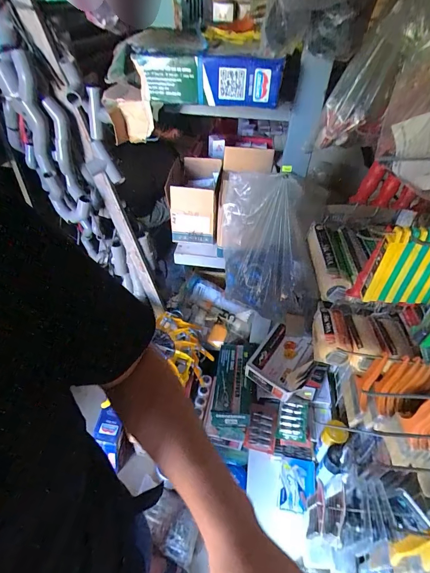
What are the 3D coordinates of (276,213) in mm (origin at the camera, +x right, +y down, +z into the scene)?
(152, -180, 796)

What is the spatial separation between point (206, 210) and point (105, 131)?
1.089 feet

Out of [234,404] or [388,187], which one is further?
[234,404]

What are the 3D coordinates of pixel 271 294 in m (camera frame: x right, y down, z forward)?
(0.151, 0.021, 0.854)

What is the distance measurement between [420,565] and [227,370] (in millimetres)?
772

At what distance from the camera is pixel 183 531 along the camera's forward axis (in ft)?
3.740

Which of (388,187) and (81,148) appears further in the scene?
(81,148)

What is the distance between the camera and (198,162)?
110.0cm

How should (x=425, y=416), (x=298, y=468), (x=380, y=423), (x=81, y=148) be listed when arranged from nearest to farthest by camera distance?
(x=425, y=416)
(x=380, y=423)
(x=81, y=148)
(x=298, y=468)

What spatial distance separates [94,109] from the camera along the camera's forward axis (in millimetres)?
747

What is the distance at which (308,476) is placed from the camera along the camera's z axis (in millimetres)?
976

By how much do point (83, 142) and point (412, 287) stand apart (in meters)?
0.788

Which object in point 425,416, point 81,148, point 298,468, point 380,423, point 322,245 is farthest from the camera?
point 298,468

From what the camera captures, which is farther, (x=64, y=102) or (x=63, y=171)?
(x=63, y=171)

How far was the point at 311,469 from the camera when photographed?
98.9cm

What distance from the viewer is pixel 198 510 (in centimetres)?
30.1

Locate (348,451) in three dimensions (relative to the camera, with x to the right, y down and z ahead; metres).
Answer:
(0.330, 0.408, 0.795)

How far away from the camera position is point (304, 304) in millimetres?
794

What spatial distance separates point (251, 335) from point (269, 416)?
0.968 ft

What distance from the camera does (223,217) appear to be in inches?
34.37

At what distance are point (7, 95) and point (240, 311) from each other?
930 millimetres

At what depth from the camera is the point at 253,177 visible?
31.11 inches

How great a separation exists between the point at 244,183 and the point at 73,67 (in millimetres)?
466
